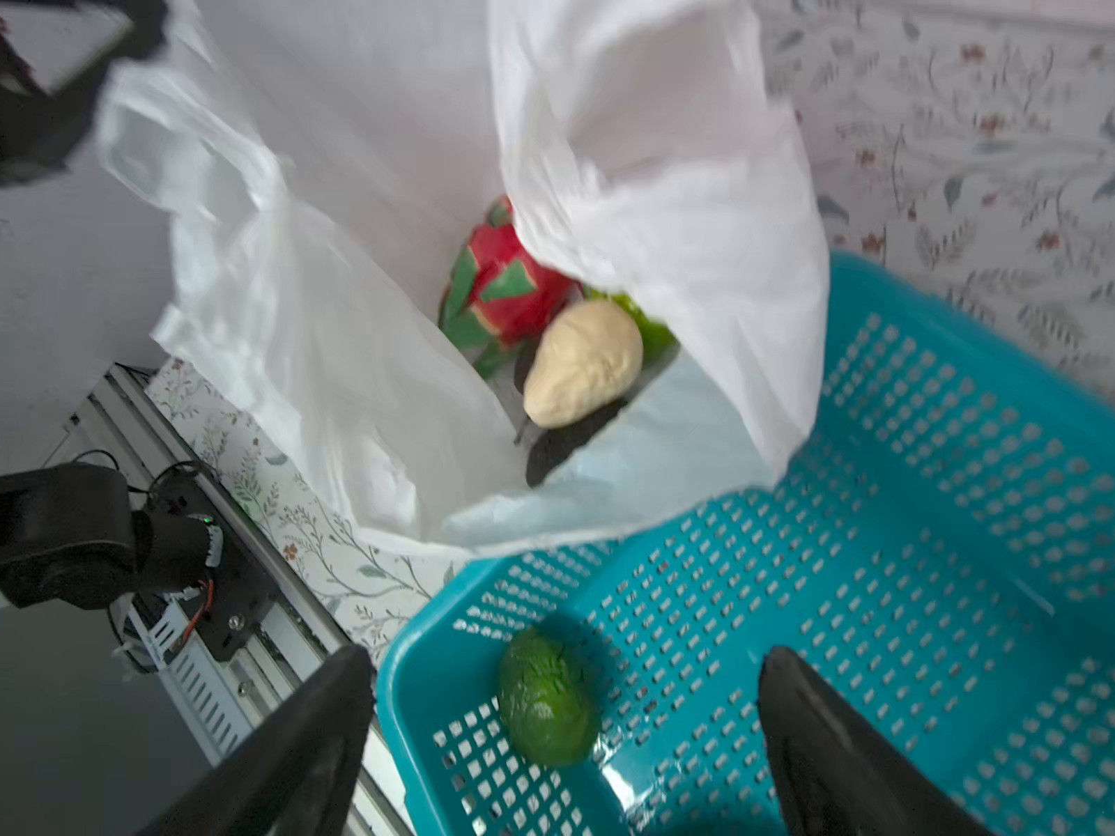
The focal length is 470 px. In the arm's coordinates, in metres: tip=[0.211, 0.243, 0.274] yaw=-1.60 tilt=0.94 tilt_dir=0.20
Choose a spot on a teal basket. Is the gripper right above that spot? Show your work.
Teal basket: pixel (983, 552)
Going straight down, the gripper lands at: (672, 649)
Gap right in the picture ~ 0.187 m
Gap up in the picture ~ 0.048 m
Picture right, in the arm's axes = (cos(yaw), sin(yaw)) = (cos(-1.60), sin(-1.60)) = (-0.029, -1.000)
Picture up, in the arm's axes = (-sin(yaw), cos(yaw)) = (1.000, -0.029)
Move = gap right * picture right + gap up * picture up = 0.187 * (-0.029, -1.000) + 0.048 * (1.000, -0.029) = (0.043, -0.188) m
Target = tip + move = (0.211, 0.243) + (0.043, -0.188) = (0.254, 0.055) m
Distance to move = sqrt(0.043**2 + (-0.188)**2) = 0.193 m
Lined up (within 0.02 m)? 0.193 >= 0.02, so no
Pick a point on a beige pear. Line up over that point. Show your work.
Beige pear: pixel (588, 358)
Going straight down, the gripper lands at: (672, 649)
Gap right in the picture ~ -0.027 m
Gap up in the picture ~ 0.153 m
Picture right, in the arm's axes = (cos(yaw), sin(yaw)) = (cos(-1.60), sin(-1.60)) = (-0.029, -1.000)
Picture up, in the arm's axes = (-sin(yaw), cos(yaw)) = (1.000, -0.029)
Move = gap right * picture right + gap up * picture up = -0.027 * (-0.029, -1.000) + 0.153 * (1.000, -0.029) = (0.154, 0.023) m
Target = tip + move = (0.211, 0.243) + (0.154, 0.023) = (0.365, 0.266) m
Distance to move = sqrt(0.154**2 + 0.023**2) = 0.156 m
Lined up already (within 0.02 m)? 0.156 >= 0.02, so no
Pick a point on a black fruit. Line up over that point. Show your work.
Black fruit: pixel (546, 448)
Going straight down, the gripper lands at: (672, 649)
Gap right in the picture ~ -0.070 m
Gap up in the picture ~ 0.119 m
Picture right, in the arm's axes = (cos(yaw), sin(yaw)) = (cos(-1.60), sin(-1.60)) = (-0.029, -1.000)
Picture up, in the arm's axes = (-sin(yaw), cos(yaw)) = (1.000, -0.029)
Move = gap right * picture right + gap up * picture up = -0.070 * (-0.029, -1.000) + 0.119 * (1.000, -0.029) = (0.121, 0.067) m
Target = tip + move = (0.211, 0.243) + (0.121, 0.067) = (0.332, 0.310) m
Distance to move = sqrt(0.121**2 + 0.067**2) = 0.138 m
Lined up already (within 0.02 m)? 0.138 >= 0.02, so no
